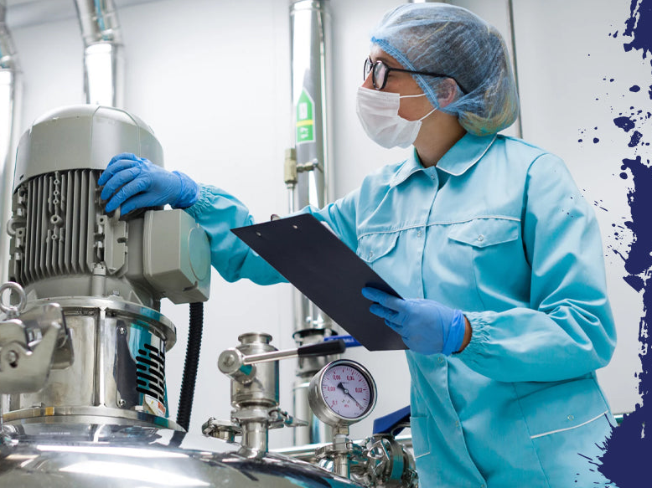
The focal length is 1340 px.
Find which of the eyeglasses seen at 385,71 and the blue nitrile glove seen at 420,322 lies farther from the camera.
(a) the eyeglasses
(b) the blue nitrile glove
(a)

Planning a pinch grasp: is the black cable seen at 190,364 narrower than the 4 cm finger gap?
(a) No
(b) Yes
(b)

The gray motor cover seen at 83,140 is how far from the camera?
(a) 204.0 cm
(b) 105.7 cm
(a)

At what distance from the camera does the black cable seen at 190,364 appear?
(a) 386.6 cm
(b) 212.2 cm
(b)

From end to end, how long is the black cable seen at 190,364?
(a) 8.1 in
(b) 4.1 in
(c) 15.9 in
(a)

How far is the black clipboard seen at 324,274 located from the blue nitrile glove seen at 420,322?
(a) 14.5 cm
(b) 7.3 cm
(a)

